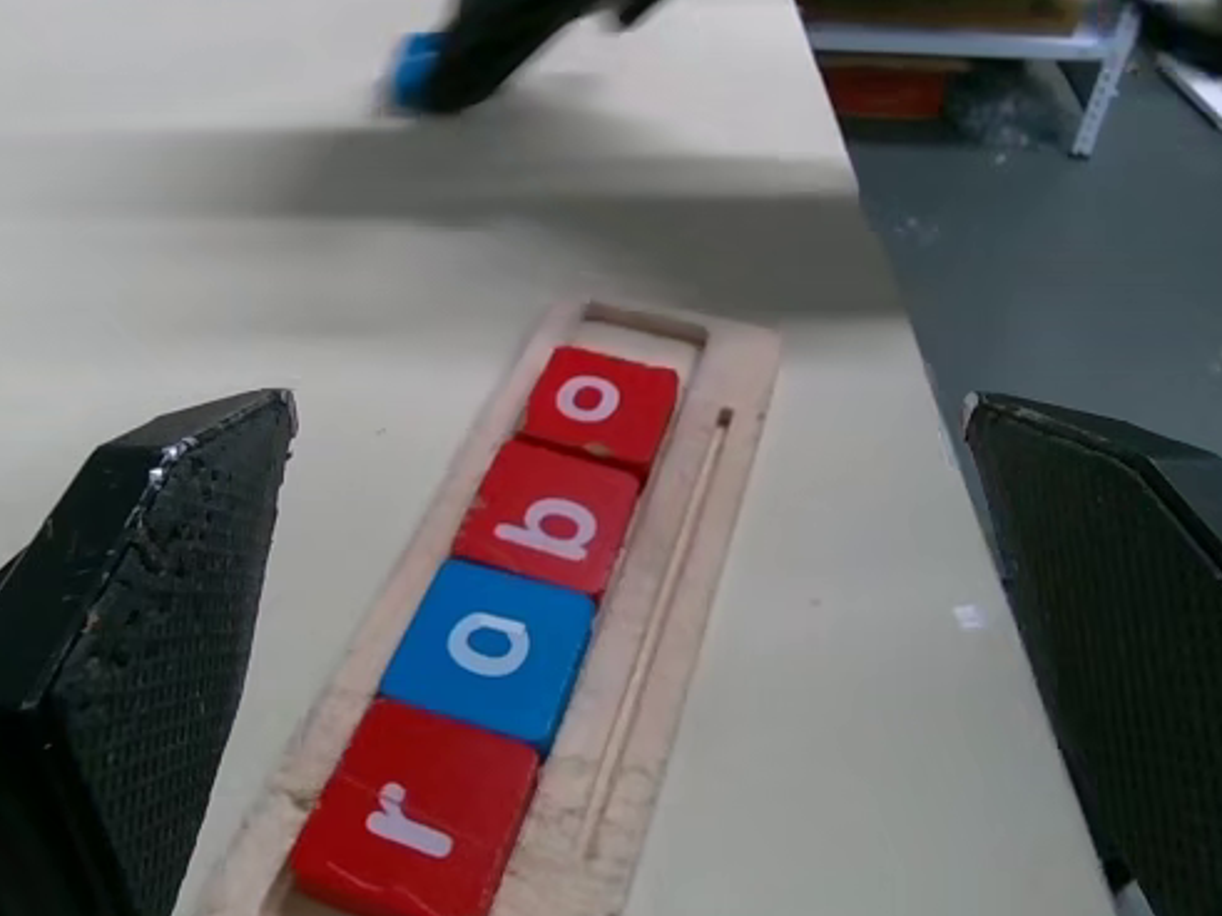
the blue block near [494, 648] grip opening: 3.2 cm
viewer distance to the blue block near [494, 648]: 17.6 cm
